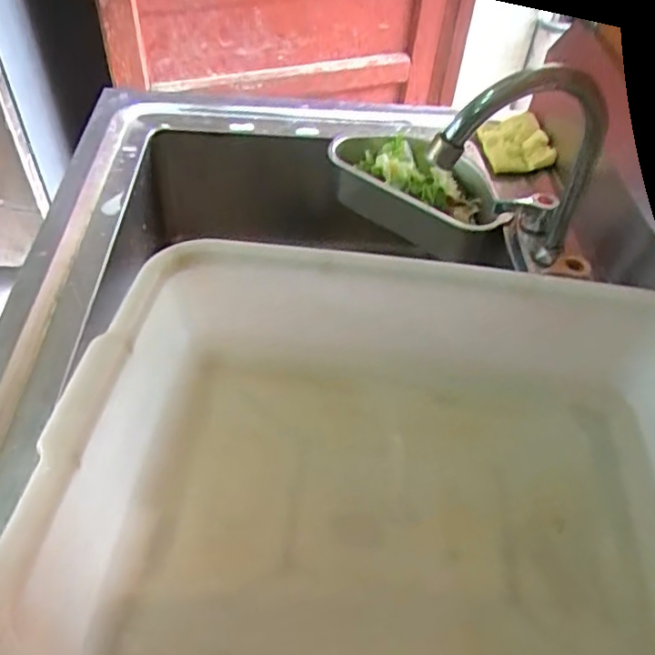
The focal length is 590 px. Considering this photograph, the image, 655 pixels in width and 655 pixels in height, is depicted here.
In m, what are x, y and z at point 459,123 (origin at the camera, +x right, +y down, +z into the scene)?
(0.094, -0.145, 0.419)

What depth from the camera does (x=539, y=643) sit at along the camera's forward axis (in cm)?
35.9

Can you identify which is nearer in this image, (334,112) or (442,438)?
(442,438)

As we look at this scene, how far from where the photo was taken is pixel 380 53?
1.454 m

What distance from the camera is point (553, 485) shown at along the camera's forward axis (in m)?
0.417

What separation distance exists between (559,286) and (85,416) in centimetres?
32.9

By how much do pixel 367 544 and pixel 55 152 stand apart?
3.878ft

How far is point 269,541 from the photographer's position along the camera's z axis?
0.392 metres

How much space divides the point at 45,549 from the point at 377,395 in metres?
0.249

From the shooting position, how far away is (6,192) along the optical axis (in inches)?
44.74

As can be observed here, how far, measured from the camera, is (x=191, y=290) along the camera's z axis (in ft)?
1.434

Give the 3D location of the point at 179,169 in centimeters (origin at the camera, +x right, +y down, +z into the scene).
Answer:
(-18.3, -19.6, 73.0)

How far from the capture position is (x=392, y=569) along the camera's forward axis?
38.3 centimetres

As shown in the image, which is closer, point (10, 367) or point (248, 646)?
point (248, 646)

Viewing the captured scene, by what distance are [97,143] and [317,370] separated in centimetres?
39.3

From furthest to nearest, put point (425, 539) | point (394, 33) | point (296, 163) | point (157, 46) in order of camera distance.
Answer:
point (394, 33)
point (157, 46)
point (296, 163)
point (425, 539)

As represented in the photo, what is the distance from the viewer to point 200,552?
38.2 centimetres

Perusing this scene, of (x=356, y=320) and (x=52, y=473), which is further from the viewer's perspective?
(x=356, y=320)

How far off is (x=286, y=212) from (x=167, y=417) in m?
0.458

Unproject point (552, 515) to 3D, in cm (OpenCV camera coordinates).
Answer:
(15.6, 13.0, 40.8)

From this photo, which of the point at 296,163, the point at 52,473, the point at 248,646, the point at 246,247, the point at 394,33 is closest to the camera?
the point at 52,473

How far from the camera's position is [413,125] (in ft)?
2.436

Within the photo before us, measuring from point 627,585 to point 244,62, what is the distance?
1.300m
